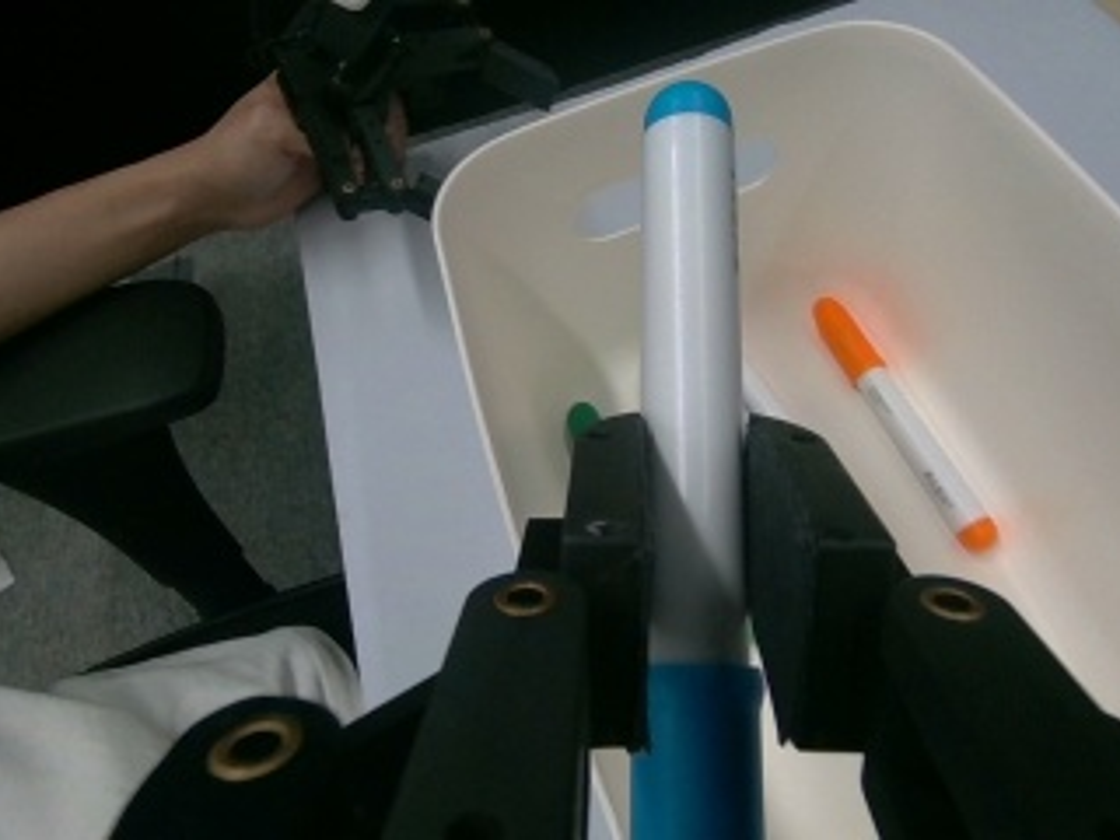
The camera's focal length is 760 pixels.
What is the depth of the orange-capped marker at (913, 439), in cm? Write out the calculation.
Physical span: about 13.3 cm
Edges: (819, 300), (988, 549)
Apparent span = sqrt((988 - 819)^2 + (549 - 300)^2) = 301 px
Distance = focal length * physical span / apparent span = 760 * 13.3 / 301 = 33.6 cm
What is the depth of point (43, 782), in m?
0.338
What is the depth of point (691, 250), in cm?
11.1
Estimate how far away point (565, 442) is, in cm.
33.5
